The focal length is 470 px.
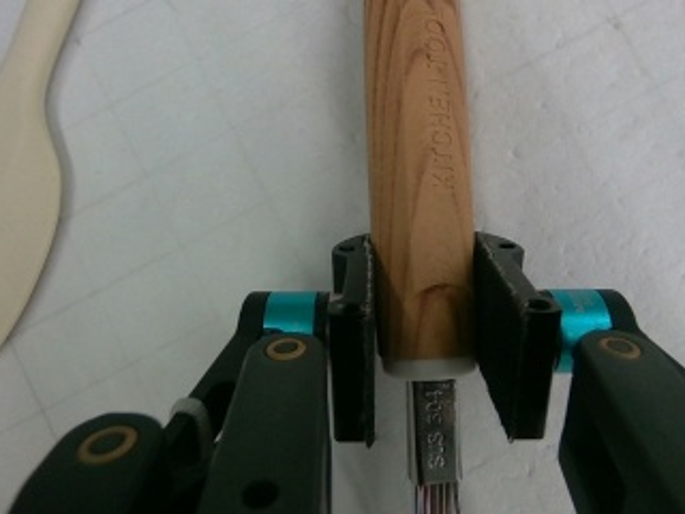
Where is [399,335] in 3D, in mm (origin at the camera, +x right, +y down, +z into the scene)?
(10, 14, 82)

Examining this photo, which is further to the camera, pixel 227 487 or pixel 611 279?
pixel 611 279

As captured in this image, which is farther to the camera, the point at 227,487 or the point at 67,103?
the point at 67,103

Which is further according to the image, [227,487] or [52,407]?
[52,407]

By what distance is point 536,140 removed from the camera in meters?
0.108

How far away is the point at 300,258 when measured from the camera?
0.369 feet

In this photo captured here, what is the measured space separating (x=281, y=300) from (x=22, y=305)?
7.9 centimetres

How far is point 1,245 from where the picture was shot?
118mm

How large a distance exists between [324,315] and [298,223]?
44 mm

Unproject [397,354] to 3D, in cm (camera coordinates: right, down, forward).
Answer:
(1.0, 1.7, 8.2)

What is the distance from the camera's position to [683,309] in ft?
0.340

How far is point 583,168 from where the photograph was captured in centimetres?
10.7

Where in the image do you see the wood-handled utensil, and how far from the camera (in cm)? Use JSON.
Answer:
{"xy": [418, 180], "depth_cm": 8.3}

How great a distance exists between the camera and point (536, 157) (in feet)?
0.355

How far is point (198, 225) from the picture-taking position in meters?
0.115

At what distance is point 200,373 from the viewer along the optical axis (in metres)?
0.114

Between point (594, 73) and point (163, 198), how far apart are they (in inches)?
4.27

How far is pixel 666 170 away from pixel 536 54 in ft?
0.137
